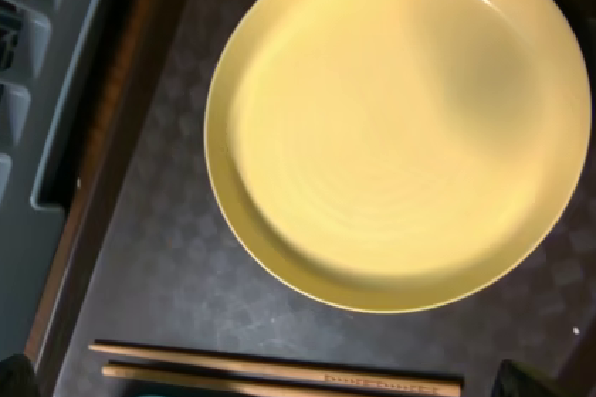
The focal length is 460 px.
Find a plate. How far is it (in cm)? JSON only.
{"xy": [398, 132], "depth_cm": 24.2}
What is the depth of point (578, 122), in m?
0.204
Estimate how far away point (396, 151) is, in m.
0.244
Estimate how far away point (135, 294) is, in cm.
30.9
